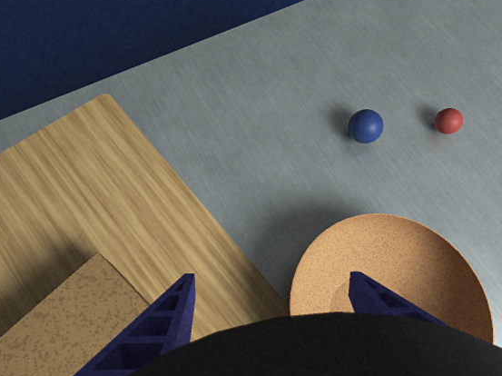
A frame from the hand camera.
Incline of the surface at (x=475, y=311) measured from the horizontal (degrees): 71
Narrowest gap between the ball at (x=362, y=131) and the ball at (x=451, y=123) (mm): 70
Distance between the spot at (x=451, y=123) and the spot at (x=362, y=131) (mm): 111
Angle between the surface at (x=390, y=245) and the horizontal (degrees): 42
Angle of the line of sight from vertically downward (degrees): 23
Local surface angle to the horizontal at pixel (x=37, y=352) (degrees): 0
